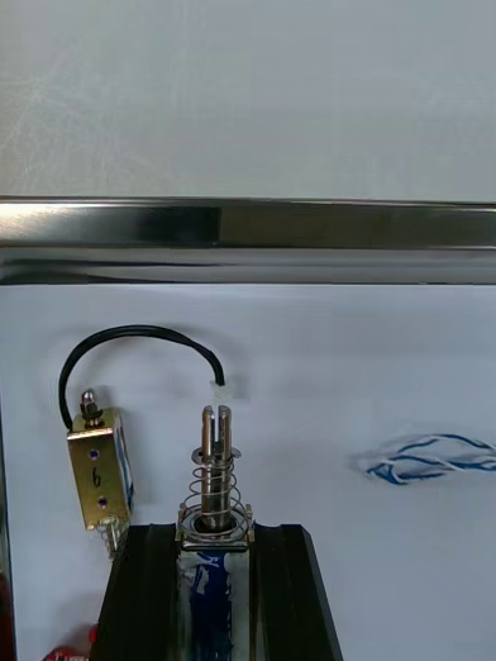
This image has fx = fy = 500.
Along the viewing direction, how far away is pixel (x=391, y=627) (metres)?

approx. 0.184 metres

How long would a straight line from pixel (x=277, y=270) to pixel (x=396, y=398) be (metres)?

approx. 0.059 metres

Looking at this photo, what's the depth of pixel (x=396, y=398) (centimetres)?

approx. 16.6 centimetres

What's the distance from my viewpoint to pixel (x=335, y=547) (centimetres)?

approx. 17.3 centimetres

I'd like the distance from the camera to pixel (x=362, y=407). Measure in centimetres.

approx. 16.5 centimetres

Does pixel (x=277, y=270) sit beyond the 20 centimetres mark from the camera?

no

